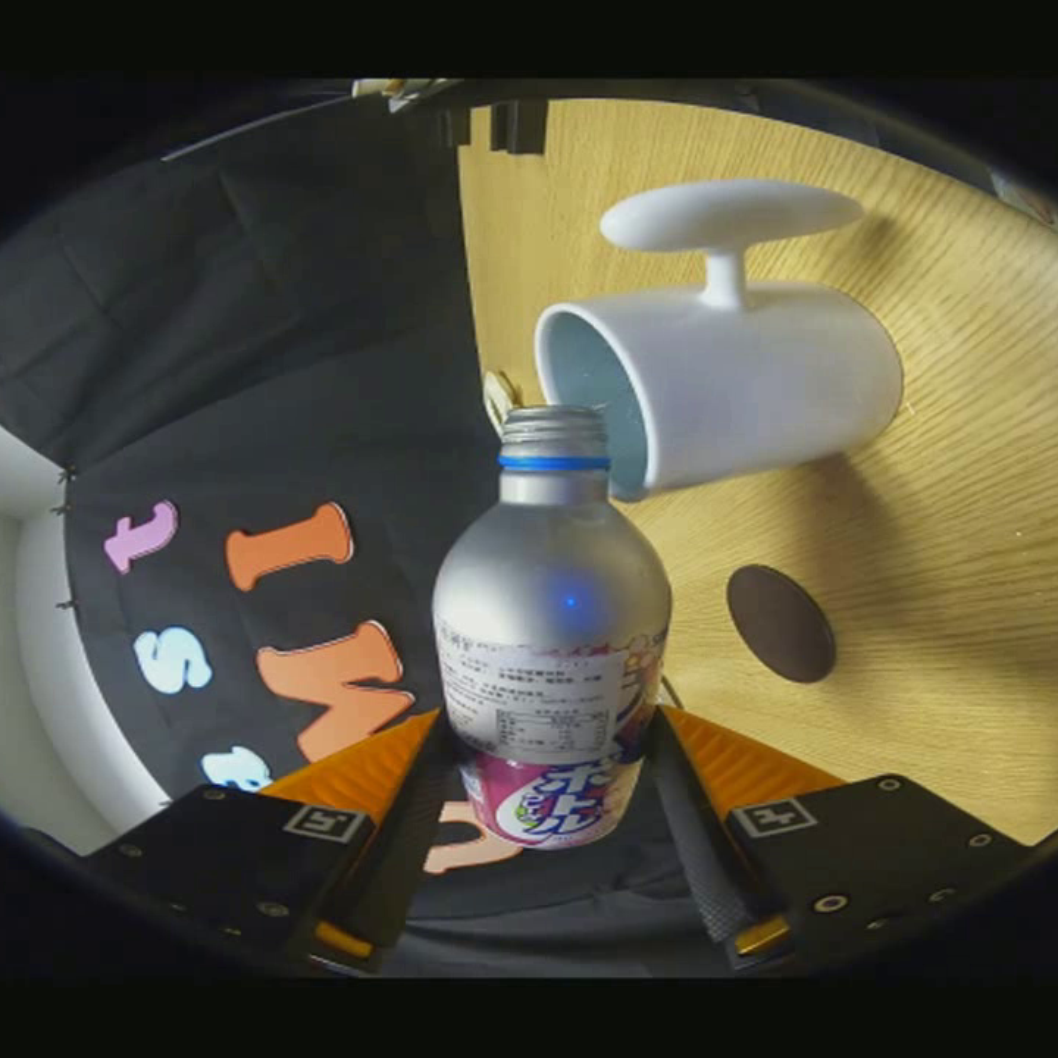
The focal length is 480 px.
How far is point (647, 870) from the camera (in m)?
0.69
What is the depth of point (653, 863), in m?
0.69
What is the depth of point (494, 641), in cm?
10.3
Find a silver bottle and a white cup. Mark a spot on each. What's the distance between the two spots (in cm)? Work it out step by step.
Silver bottle: at (553, 597), depth ≈ 10.1 cm
White cup: at (741, 376), depth ≈ 8.5 cm
Difference in the image plane ≈ 6.4 cm
Depth difference = 10.1 - 8.5 = 1.6 cm
Distance = √(difference in the image plane² + depth difference²) = √(6.4² + 1.6²) = 6.6 cm
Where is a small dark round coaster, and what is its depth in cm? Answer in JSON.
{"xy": [781, 622], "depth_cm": 20.4}
